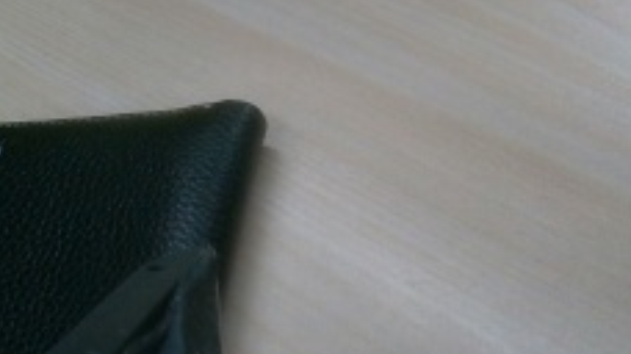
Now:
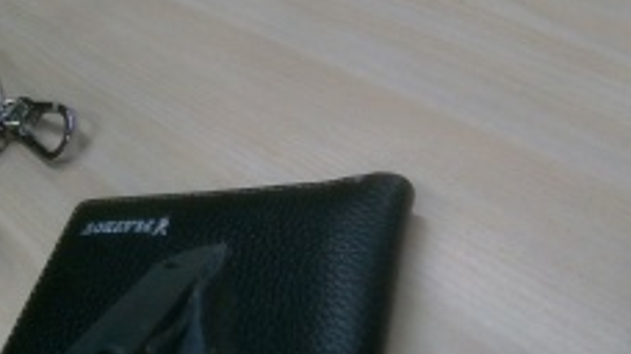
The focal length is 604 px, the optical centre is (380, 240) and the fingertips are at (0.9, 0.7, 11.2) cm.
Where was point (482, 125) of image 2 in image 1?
[340, 62]
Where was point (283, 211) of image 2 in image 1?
[127, 138]
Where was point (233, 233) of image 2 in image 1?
[72, 160]
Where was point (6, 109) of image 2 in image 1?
out of view
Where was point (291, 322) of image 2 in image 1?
[129, 245]
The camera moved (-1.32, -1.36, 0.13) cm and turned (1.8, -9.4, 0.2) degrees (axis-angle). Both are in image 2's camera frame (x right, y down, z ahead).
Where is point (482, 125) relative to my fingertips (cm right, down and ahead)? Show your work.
Same point in image 1: (340, 62)
Lens distortion: small
Without the rotation = (340, 62) rotated by (-1.8, 9.4, -0.2) degrees = (439, 82)
Shift in x = 439 − 482 = -43 px
Pixels from centre = 439 − 380 = 59 px
Depth = (focal length × move right − pixels from centre × move ahead) ÷ shift = (604 × (-1.32) − 59 × 0.13) ÷ (-43) = (-797.28 − 7.67) ÷ (-43) = -804.95 ÷ (-43) = 18.7 cm
Right of the camera = (x − centre x) × depth ÷ focal length = (482 − 380) × 18.7 ÷ 604 = 3.2 cm
Down from the camera = (y − centre y) × depth ÷ focal length = (125 − 240) × 18.7 ÷ 604 = -3.6 cm
From the fingertips = (right, down, depth) − fingertips = (3.2, -3.6, 18.7) − (0.9, 0.7, 11.2) = (2.3, -4.3, 7.5) cm
Between the fingers? no
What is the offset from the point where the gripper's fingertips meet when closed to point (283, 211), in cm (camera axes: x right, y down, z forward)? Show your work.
Same point in image 1: (127, 138)
Lens distortion: small
Without the rotation = (127, 138) rotated by (-1.8, 9.4, -0.2) degrees = (237, 163)
Shift in y = 163 − 211 = -48 px
Pixels from centre = 163 − 240 = -77 px
Depth = (focal length × move down − pixels from centre × move ahead) ÷ shift = (604 × (-1.36) − (-77) × 0.13) ÷ (-48) = (-821.44 − (-10.01)) ÷ (-48) = -811.43 ÷ (-48) = 16.9 cm
Right of the camera = (x − centre x) × depth ÷ focal length = (283 − 380) × 16.9 ÷ 604 = -2.7 cm
Down from the camera = (y − centre y) × depth ÷ focal length = (211 − 240) × 16.9 ÷ 604 = -0.8 cm
From the fingertips = (right, down, depth) − fingertips = (-2.7, -0.8, 16.9) − (0.9, 0.7, 11.2) = (-3.6, -1.5, 5.7) cm
Between the fingers? no
